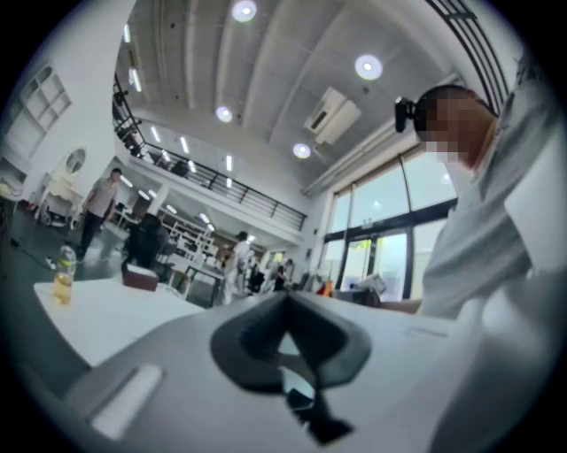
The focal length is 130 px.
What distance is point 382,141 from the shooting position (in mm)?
2609

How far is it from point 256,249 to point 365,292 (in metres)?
8.52

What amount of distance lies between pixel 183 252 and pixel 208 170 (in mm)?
4993

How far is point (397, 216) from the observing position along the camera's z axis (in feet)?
6.97

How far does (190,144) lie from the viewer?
18.468 feet

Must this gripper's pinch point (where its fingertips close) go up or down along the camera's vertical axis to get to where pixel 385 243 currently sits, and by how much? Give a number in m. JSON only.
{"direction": "down", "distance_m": 0.294}

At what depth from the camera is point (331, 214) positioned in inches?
173.61

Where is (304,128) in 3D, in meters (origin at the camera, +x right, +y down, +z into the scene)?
(0.703, -3.579, 4.194)

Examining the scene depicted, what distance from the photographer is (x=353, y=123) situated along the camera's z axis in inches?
130.64

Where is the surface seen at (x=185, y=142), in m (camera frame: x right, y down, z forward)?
(-5.410, -4.572, 5.544)

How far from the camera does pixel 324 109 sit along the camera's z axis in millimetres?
2508

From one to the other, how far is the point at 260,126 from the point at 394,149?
493.7cm

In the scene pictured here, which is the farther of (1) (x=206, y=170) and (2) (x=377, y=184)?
(1) (x=206, y=170)

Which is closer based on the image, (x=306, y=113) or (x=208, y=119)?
(x=306, y=113)

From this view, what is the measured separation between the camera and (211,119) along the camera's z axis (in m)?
4.56

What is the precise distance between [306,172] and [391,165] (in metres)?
3.71

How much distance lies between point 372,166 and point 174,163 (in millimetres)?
7038

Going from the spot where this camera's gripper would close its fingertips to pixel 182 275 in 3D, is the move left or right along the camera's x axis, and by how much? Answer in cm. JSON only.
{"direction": "left", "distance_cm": 129.4}

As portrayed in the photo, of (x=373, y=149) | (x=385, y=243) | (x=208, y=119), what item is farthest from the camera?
(x=208, y=119)

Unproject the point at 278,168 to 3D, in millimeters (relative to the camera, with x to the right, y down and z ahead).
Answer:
(-272, -2479, 5398)

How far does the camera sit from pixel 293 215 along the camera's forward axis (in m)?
5.32

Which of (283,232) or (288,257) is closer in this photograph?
(283,232)

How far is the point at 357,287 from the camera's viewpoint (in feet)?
1.05

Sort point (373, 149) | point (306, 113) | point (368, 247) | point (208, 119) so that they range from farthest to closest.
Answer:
point (208, 119) → point (306, 113) → point (373, 149) → point (368, 247)

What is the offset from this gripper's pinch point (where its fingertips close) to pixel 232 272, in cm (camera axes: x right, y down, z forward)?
(-92.4, 74.5, 206.4)

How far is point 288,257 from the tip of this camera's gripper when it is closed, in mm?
5489

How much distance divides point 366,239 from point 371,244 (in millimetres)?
200
